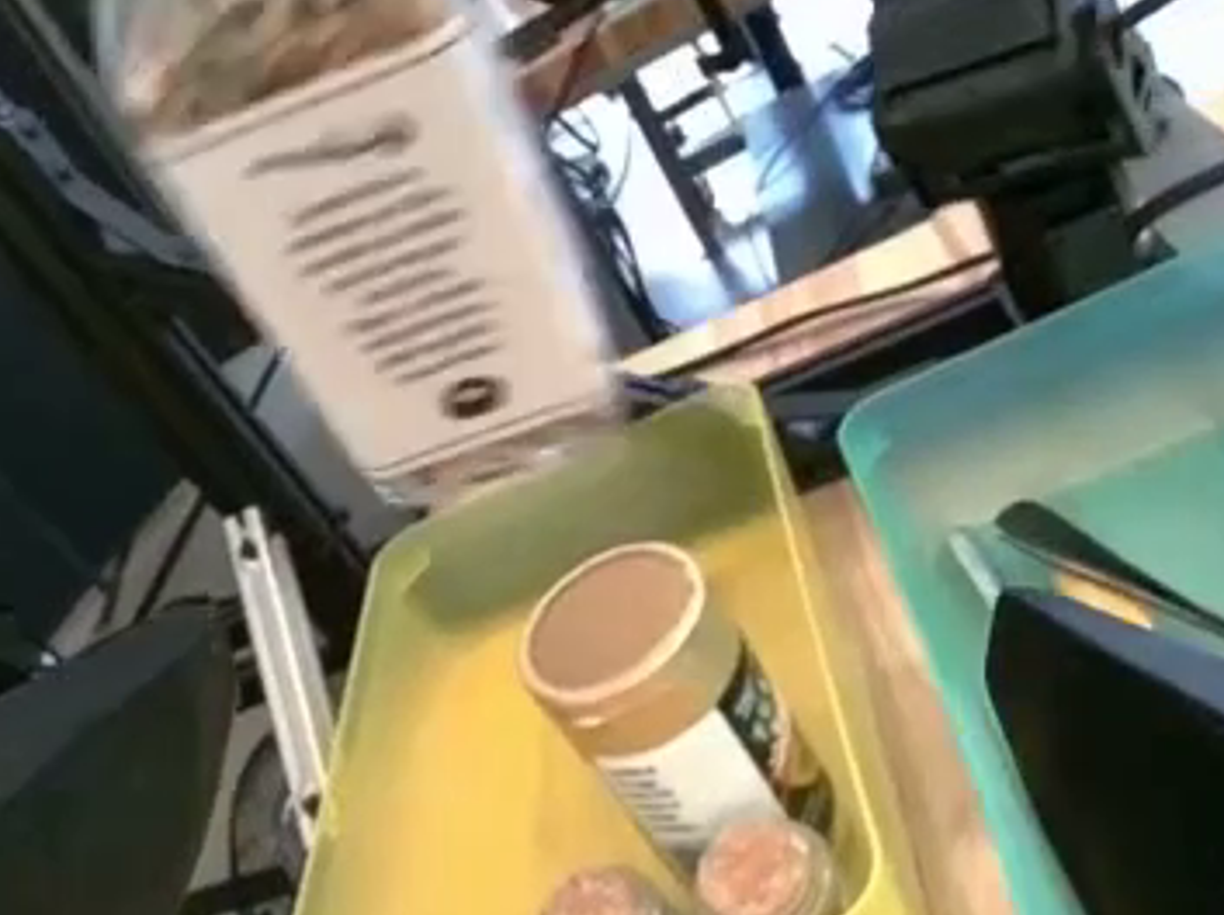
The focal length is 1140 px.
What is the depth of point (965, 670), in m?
0.348
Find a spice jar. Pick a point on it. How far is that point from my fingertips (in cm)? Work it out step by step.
Where the fingertips would meet: at (641, 659), depth ≈ 10.9 cm
Spice jar: at (646, 677), depth ≈ 29.3 cm
Forward = object depth − fingertip depth = 29.3 − 10.9 = 18.4 cm
Right of the fingertips ≈ 1.9 cm
Down from the fingertips ≈ 3.6 cm
Distance = √(forward² + right² + down²) = √(18.4² + 1.9² + 3.6²) = 18.8 cm
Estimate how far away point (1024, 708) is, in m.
0.102
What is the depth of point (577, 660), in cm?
31.7
